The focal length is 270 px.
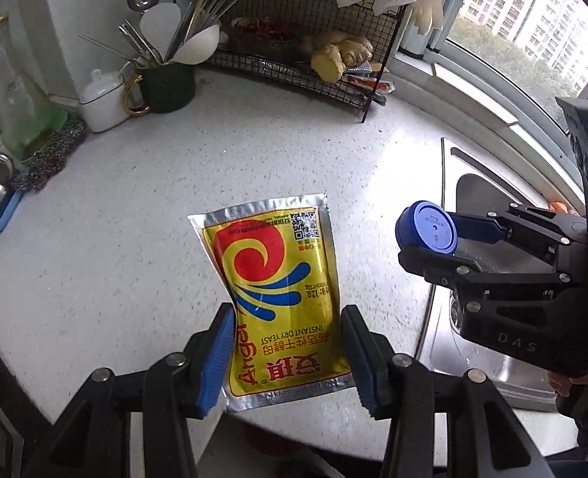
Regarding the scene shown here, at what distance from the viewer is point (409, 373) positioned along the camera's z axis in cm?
6.5

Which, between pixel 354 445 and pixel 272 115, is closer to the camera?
pixel 354 445

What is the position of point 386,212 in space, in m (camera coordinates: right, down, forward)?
(0.109, -0.031, 0.293)

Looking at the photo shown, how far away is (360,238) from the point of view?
0.272m

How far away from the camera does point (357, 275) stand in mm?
253

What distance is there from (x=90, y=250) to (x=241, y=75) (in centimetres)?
36.2

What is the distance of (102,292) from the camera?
206 millimetres

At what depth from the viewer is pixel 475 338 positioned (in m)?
0.085

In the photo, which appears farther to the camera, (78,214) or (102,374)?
(78,214)

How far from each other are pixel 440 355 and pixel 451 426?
213 millimetres

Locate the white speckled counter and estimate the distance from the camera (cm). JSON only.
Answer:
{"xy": [153, 192], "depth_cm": 26.3}

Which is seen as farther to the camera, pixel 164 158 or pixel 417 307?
pixel 164 158

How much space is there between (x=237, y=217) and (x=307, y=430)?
191 mm

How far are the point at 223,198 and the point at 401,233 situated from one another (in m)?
0.189

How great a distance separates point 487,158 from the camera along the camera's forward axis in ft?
1.330

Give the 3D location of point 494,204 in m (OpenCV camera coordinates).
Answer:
(0.350, -0.060, 0.356)

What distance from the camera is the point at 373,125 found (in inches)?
14.53

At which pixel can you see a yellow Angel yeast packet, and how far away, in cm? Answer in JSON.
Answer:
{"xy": [275, 291], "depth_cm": 10.7}

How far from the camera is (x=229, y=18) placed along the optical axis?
363mm
